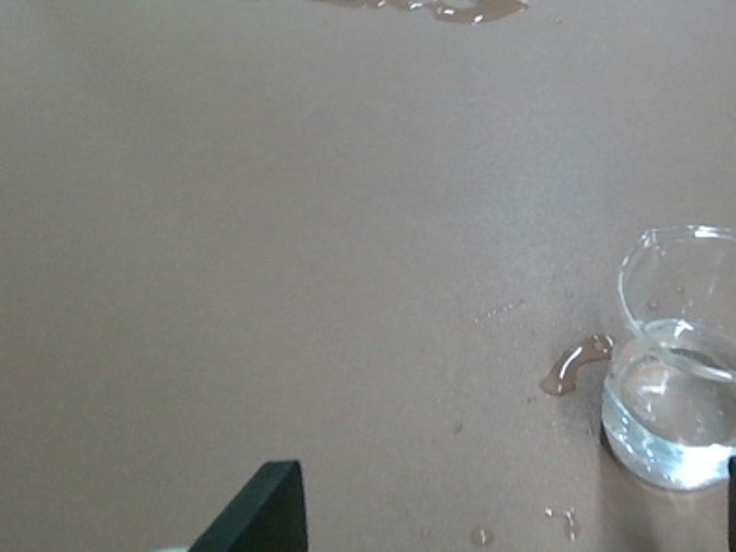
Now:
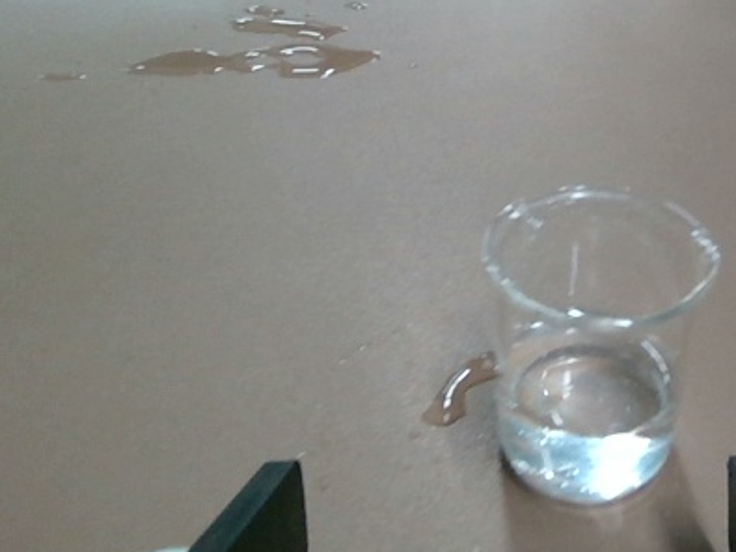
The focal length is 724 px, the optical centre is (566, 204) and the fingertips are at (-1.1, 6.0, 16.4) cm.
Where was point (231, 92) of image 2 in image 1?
[392, 30]
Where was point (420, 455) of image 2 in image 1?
[535, 418]
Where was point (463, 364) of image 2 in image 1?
[577, 342]
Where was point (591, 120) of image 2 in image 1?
[722, 105]
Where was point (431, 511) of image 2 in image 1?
[540, 468]
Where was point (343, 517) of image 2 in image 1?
[470, 460]
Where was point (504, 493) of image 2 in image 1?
[600, 464]
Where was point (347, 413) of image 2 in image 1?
[478, 370]
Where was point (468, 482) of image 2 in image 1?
[572, 449]
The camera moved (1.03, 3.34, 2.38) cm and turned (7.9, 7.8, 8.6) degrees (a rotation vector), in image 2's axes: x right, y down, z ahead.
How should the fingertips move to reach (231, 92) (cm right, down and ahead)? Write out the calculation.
In image 1: (392, 30)
Lens distortion: small
Without the rotation = (392, 30) rotated by (-7.9, -7.8, -8.6) degrees = (271, 163)
Parallax in y = 163 - 92 = 71 px
Pixels from centre = 163 - 204 = -41 px
Depth = (focal length * move down - pixels from centre * move ahead) / parallax = (724 * 3.34 - (-41) * 2.38) / 71 = (2418.16 - (-97.58)) / 71 = 2515.74 / 71 = 35.4 cm
Right of the camera: about -16.6 cm
Down from the camera: about -5.5 cm
Offset = (right, down, depth) - fingertips = (-16.6, -5.5, 35.4) - (-1.1, 6.0, 16.4) = (-15.5, -11.5, 19.0) cm
Would closing now pinch that exact spot? no
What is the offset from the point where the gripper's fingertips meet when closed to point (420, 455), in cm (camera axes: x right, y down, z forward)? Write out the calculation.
In image 1: (535, 418)
Lens distortion: small
Without the rotation = (535, 418) rotated by (-7.9, -7.8, -8.6) degrees = (474, 545)
Parallax in y = 545 - 455 = 90 px
Pixels from centre = 545 - 204 = 341 px
Depth = (focal length * move down - pixels from centre * move ahead) / parallax = (724 * 3.34 - 341 * 2.38) / 90 = (2418.16 - 811.58) / 90 = 1606.58 / 90 = 17.9 cm
Right of the camera = (x - centre x) * depth / focal length = (420 - 566) * 17.9 / 724 = -3.6 cm
Down from the camera = (y - centre y) * depth / focal length = (455 - 204) * 17.9 / 724 = 6.2 cm
Offset = (right, down, depth) - fingertips = (-3.6, 6.2, 17.9) - (-1.1, 6.0, 16.4) = (-2.5, 0.2, 1.5) cm
Would closing now pinch that exact spot? no
